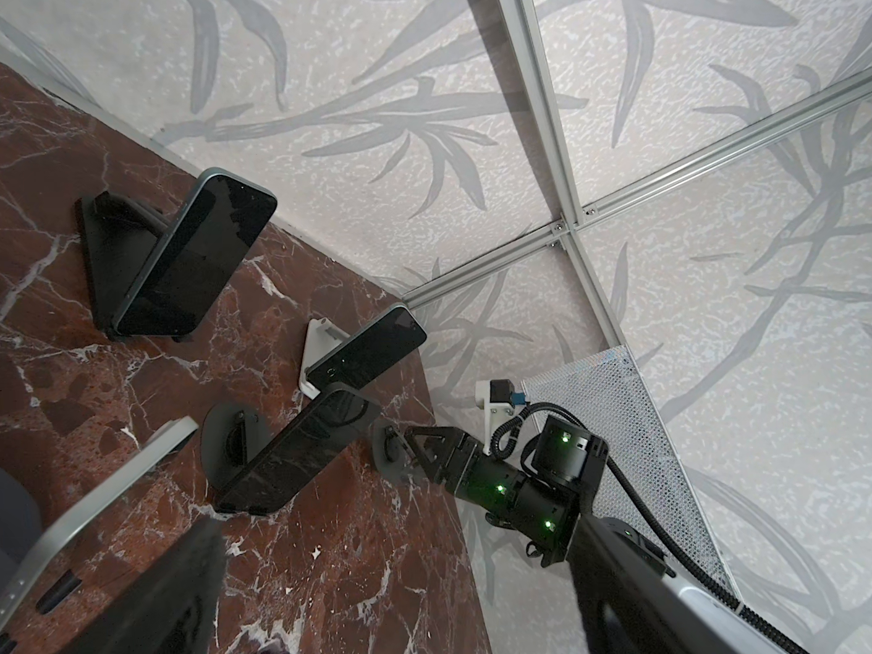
Trimming one side off the image so that the black stand at <233, 441> is cut out, which side goes, the right or left?
a. right
b. left
b
Taking image rows numbered from the bottom, is the row of the dark phone at <340, 415> minus the row of the back phone at <224, 214> positive or negative?
a. positive
b. negative
b
If the dark phone at <340, 415> were moved farther out on its current side of the gripper, which way would it go in the image, right or left?
a. left
b. right
a
